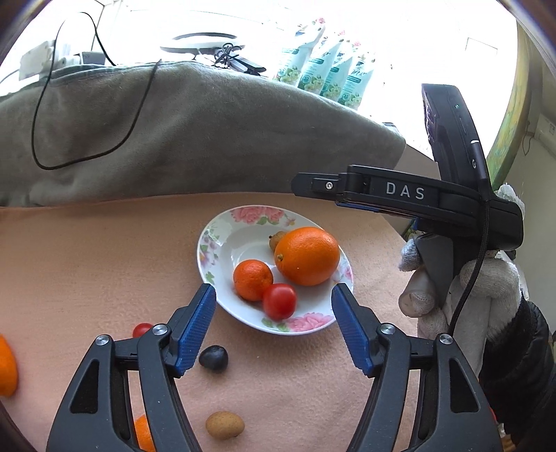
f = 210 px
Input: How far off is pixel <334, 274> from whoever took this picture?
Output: about 247 millimeters
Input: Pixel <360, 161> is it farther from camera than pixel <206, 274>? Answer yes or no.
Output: yes
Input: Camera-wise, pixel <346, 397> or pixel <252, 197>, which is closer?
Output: pixel <346, 397>
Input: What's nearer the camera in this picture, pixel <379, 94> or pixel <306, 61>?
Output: pixel <306, 61>
